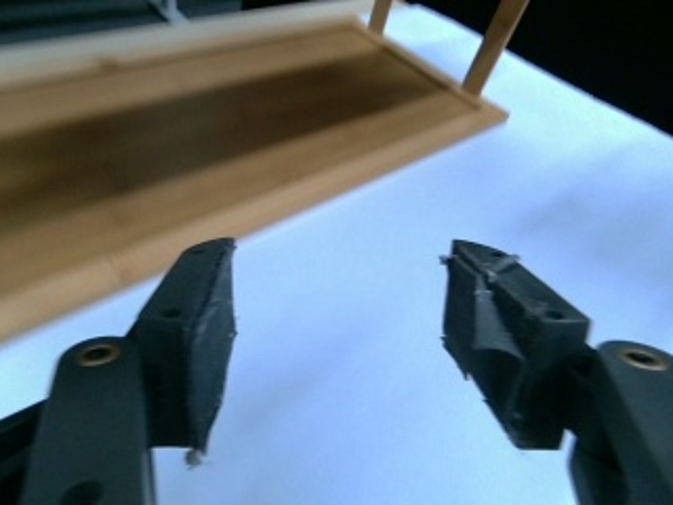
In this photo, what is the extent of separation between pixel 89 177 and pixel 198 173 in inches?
2.68

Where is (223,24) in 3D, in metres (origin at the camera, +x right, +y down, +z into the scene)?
(-0.116, -0.235, 0.458)

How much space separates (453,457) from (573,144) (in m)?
0.361

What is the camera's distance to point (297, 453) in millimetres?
202

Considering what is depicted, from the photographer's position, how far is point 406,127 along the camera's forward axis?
40.3 cm

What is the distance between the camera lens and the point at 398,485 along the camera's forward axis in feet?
0.670

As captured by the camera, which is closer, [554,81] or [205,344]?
[205,344]

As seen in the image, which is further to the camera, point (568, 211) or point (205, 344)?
point (568, 211)

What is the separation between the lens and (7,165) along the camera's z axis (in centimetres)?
26.5

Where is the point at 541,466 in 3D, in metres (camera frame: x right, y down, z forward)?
(0.099, 0.104, 0.229)

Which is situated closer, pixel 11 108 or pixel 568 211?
pixel 11 108

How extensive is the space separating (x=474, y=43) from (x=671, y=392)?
1.998ft

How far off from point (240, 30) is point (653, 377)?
0.481m

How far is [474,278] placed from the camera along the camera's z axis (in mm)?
90

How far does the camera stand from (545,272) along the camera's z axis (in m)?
0.325

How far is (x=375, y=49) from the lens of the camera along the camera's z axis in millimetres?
495

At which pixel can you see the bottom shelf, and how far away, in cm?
(131,148), 30.1 cm

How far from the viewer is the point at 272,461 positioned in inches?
7.74
